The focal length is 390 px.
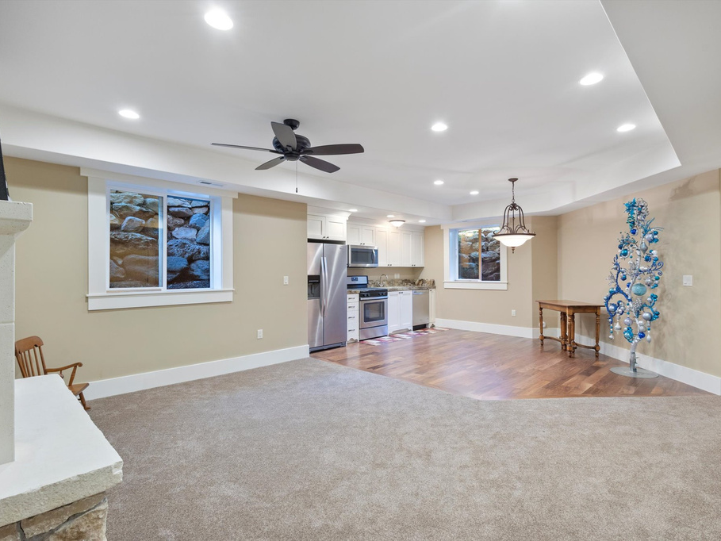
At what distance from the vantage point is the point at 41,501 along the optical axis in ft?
2.68

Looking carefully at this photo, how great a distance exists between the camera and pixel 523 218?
677 cm

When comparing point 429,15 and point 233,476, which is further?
point 233,476

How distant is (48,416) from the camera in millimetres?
1149

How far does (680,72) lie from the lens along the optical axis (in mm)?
1942

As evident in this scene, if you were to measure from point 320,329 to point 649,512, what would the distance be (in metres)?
4.65

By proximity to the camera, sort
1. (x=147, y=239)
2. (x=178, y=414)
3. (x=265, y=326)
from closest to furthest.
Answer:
(x=178, y=414) < (x=147, y=239) < (x=265, y=326)

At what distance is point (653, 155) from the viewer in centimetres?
392

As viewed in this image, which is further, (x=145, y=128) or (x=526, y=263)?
(x=526, y=263)

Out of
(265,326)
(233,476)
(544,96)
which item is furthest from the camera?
(265,326)

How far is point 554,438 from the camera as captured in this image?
2.80 metres

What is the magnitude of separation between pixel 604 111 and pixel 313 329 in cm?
454

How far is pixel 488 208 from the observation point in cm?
697

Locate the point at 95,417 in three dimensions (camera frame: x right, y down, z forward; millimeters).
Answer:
(-2244, 1252, 3394)

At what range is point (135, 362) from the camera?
4.19m

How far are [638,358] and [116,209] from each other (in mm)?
6430

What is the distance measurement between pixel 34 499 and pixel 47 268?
12.1ft

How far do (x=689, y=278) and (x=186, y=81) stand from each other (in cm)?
516

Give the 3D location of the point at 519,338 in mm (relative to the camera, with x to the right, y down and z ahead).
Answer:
(2859, 1221, 6808)

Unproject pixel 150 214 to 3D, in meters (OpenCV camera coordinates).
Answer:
(-2.37, -0.63, 4.49)

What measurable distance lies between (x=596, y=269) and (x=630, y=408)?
286 cm

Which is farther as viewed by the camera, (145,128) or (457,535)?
(145,128)

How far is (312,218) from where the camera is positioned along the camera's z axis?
240 inches
